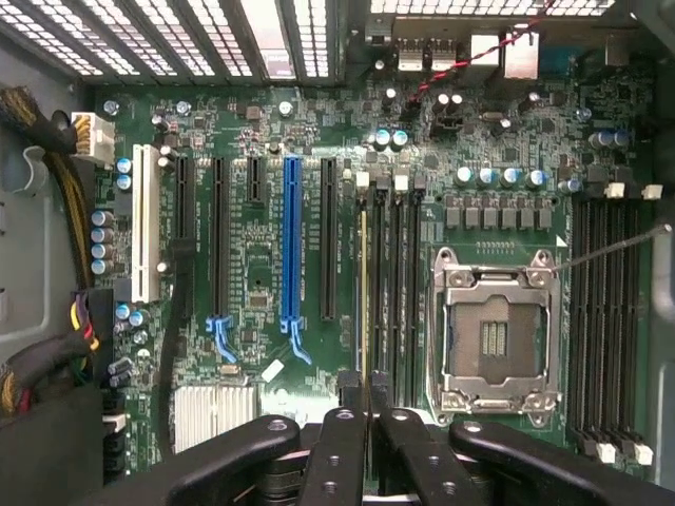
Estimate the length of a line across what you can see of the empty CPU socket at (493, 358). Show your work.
Real span ≈ 8.4 cm
Edges: (492, 413), (497, 265)
Span in the image = sqrt((497 - 492)^2 + (413 - 265)^2) = 148 px
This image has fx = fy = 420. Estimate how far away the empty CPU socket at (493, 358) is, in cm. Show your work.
Distance = focal length * real span / span in the image = 420 * 8.4 / 148 = 23.8 cm
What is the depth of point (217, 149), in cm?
24.0
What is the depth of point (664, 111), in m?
0.23
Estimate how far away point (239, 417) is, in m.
0.23
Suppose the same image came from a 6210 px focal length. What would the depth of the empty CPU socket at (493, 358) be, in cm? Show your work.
Distance = focal length * real span / span in the image = 6210 * 8.4 / 148 = 352.5 cm
